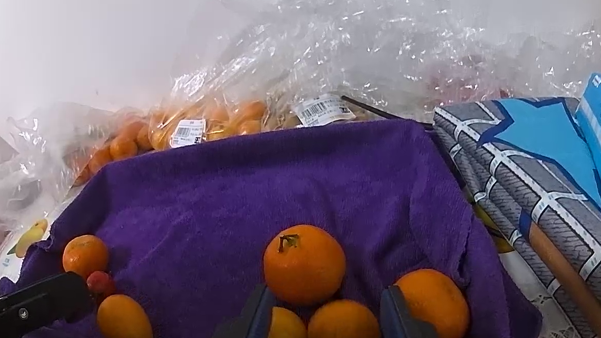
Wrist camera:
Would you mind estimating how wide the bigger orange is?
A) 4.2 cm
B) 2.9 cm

A

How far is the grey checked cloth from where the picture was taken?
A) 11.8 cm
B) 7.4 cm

A

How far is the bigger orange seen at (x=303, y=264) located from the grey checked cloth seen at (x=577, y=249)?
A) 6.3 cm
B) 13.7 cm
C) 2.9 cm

B

